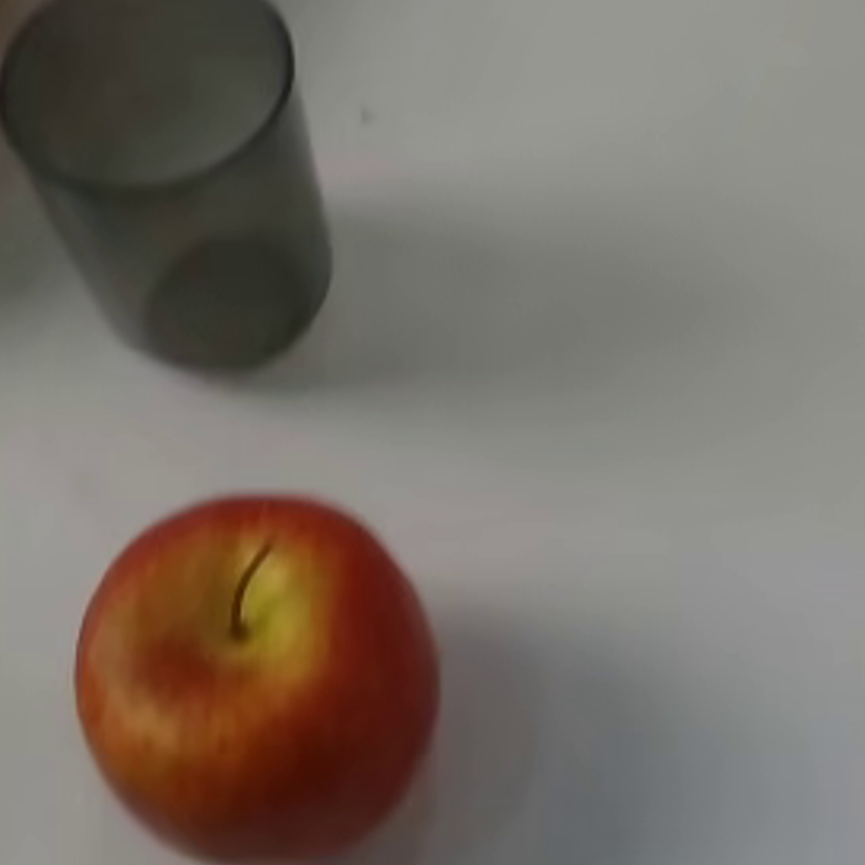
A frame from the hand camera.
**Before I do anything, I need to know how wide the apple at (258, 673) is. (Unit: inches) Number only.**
3

